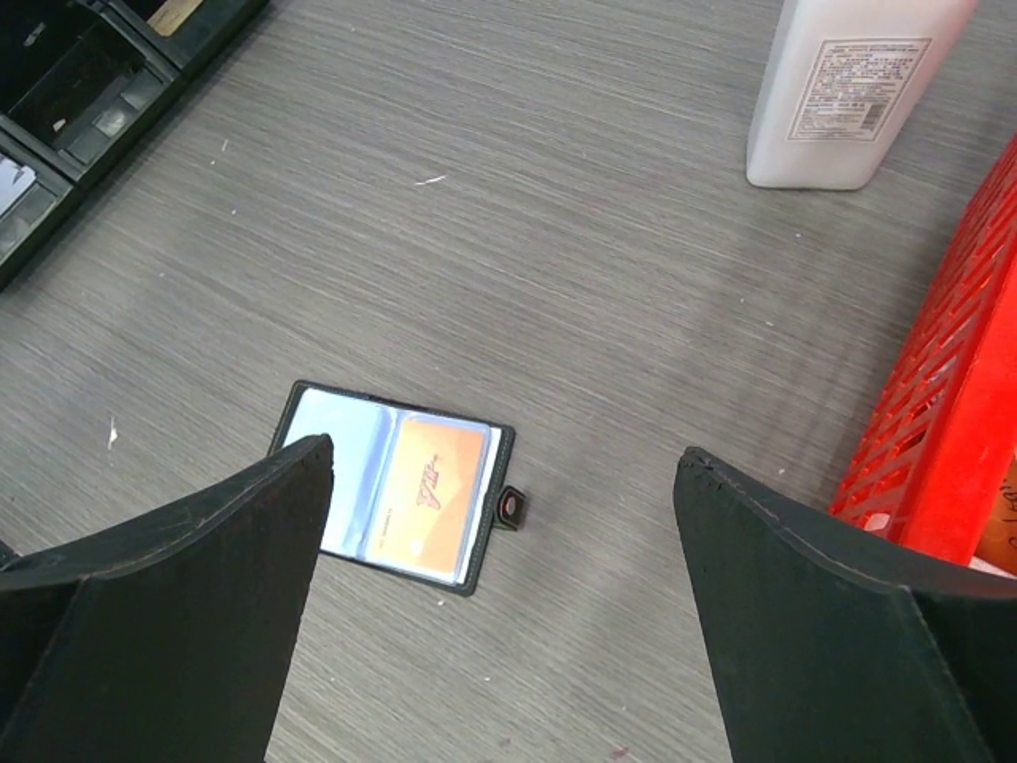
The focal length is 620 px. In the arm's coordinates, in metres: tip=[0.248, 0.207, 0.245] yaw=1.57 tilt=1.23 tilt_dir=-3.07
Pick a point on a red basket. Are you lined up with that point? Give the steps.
Red basket: at (955, 396)
Where the gripper would land if lowered vertically: (582, 544)
Offset right in the image: about 0.108 m
Offset up in the image: about 0.012 m
Image right, in the arm's axes = (cos(yaw), sin(yaw)) = (cos(1.57), sin(1.57)) = (0.001, 1.000)
Image up, in the arm's axes = (-sin(yaw), cos(yaw)) = (-1.000, 0.001)
Move = offset right * image right + offset up * image up = 0.108 * (0.001, 1.000) + 0.012 * (-1.000, 0.001) = (-0.012, 0.108) m
New position = tip + move = (0.248, 0.207) + (-0.012, 0.108) = (0.236, 0.315) m
Length of the move = sqrt((-0.012)^2 + 0.108^2) = 0.109 m
Lined up (within 0.02 m)? 0.109 >= 0.02, so no
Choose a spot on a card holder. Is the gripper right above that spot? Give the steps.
Card holder: at (396, 485)
Where the gripper would land if lowered vertically: (582, 544)
Offset right in the image: about -0.111 m
Offset up in the image: about 0.035 m
Image right, in the arm's axes = (cos(yaw), sin(yaw)) = (cos(1.57), sin(1.57)) = (0.001, 1.000)
Image up, in the arm's axes = (-sin(yaw), cos(yaw)) = (-1.000, 0.001)
Move = offset right * image right + offset up * image up = -0.111 * (0.001, 1.000) + 0.035 * (-1.000, 0.001) = (-0.035, -0.111) m
New position = tip + move = (0.248, 0.207) + (-0.035, -0.111) = (0.213, 0.096) m
Length of the move = sqrt((-0.035)^2 + (-0.111)^2) = 0.116 m
Lined up (within 0.02 m)? 0.116 >= 0.02, so no
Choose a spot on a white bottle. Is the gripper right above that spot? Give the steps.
White bottle: at (852, 89)
Where the gripper would land if lowered vertically: (582, 544)
Offset right in the image: about 0.154 m
Offset up in the image: about 0.213 m
Image right, in the arm's axes = (cos(yaw), sin(yaw)) = (cos(1.57), sin(1.57)) = (0.001, 1.000)
Image up, in the arm's axes = (-sin(yaw), cos(yaw)) = (-1.000, 0.001)
Move = offset right * image right + offset up * image up = 0.154 * (0.001, 1.000) + 0.213 * (-1.000, 0.001) = (-0.213, 0.154) m
New position = tip + move = (0.248, 0.207) + (-0.213, 0.154) = (0.035, 0.361) m
Length of the move = sqrt((-0.213)^2 + 0.154^2) = 0.263 m
Lined up (within 0.02 m)? 0.263 >= 0.02, so no
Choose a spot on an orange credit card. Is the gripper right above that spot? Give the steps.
Orange credit card: at (431, 495)
Where the gripper would land if lowered vertically: (582, 544)
Offset right in the image: about -0.089 m
Offset up in the image: about 0.029 m
Image right, in the arm's axes = (cos(yaw), sin(yaw)) = (cos(1.57), sin(1.57)) = (0.001, 1.000)
Image up, in the arm's axes = (-sin(yaw), cos(yaw)) = (-1.000, 0.001)
Move = offset right * image right + offset up * image up = -0.089 * (0.001, 1.000) + 0.029 * (-1.000, 0.001) = (-0.029, -0.089) m
New position = tip + move = (0.248, 0.207) + (-0.029, -0.089) = (0.219, 0.118) m
Length of the move = sqrt((-0.029)^2 + (-0.089)^2) = 0.094 m
Lined up (within 0.02 m)? 0.094 >= 0.02, so no
